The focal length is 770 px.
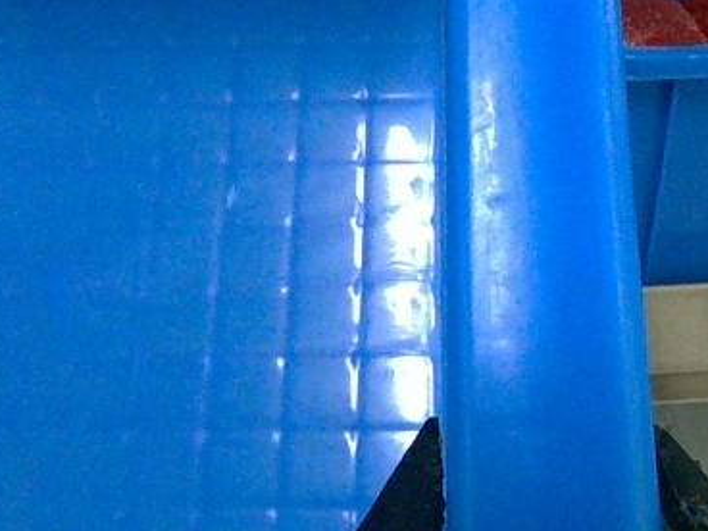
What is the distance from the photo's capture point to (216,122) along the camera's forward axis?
25.8cm

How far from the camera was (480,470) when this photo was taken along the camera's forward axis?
2.66 inches

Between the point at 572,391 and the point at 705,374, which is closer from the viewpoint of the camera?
the point at 572,391

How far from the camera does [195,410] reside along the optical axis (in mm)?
233

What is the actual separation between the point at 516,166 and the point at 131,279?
19.1 centimetres

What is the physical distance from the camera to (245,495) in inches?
8.81

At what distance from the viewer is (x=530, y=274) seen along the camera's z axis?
72 mm

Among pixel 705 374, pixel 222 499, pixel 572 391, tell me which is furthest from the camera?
pixel 705 374

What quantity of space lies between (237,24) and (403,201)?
0.275 ft

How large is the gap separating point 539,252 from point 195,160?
0.647 ft

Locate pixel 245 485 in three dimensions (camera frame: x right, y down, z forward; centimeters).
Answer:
(-3.0, 6.2, 22.5)

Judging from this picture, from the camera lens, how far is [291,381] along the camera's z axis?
232 millimetres

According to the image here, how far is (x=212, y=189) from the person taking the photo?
0.252 m

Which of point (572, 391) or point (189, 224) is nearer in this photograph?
point (572, 391)

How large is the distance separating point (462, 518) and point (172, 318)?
0.186 metres

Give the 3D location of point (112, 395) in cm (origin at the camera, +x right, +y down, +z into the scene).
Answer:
(-6.9, 3.8, 23.8)

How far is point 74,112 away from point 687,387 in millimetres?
460

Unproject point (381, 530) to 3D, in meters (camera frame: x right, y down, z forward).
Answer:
(0.003, 0.025, 0.075)

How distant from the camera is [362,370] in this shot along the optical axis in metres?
0.231

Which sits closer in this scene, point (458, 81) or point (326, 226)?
point (458, 81)

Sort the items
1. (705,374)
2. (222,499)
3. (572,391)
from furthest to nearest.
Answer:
1. (705,374)
2. (222,499)
3. (572,391)

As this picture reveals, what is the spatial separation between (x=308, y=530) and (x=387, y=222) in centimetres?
9.2

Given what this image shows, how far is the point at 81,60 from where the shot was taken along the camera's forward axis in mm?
269
